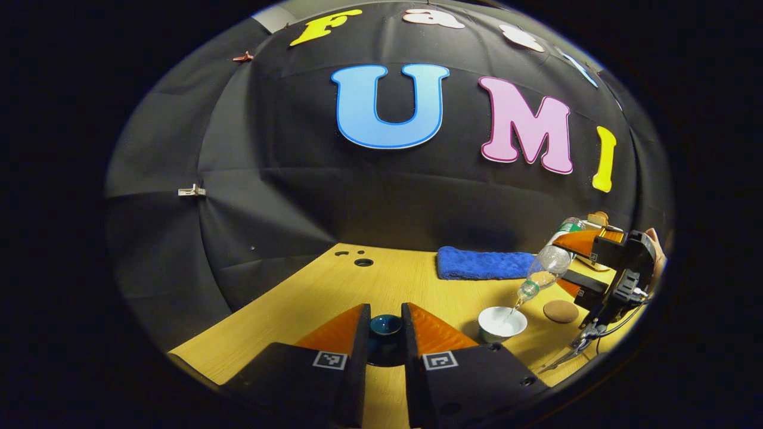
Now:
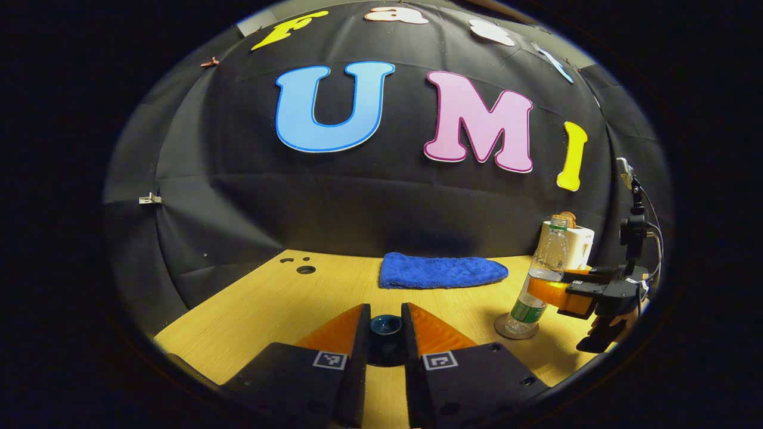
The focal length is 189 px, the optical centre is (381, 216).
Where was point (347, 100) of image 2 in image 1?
[408, 100]
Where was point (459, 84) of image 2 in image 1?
[508, 90]
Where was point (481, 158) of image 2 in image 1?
[530, 160]
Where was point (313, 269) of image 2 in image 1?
[371, 262]
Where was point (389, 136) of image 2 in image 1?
[446, 136]
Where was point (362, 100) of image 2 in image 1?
[423, 101]
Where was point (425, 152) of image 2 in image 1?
[483, 153]
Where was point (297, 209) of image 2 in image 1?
[357, 203]
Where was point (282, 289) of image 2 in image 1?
[343, 281]
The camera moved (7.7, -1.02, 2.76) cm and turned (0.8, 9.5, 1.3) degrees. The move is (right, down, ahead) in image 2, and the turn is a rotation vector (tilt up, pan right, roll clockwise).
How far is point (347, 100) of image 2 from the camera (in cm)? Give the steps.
In image 1: (408, 100)
Lens distortion: too large to triangulate
Depth by eye ~ 38.3 cm
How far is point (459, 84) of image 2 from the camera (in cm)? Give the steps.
In image 1: (508, 90)
Lens distortion: too large to triangulate
Depth by eye ~ 35.4 cm
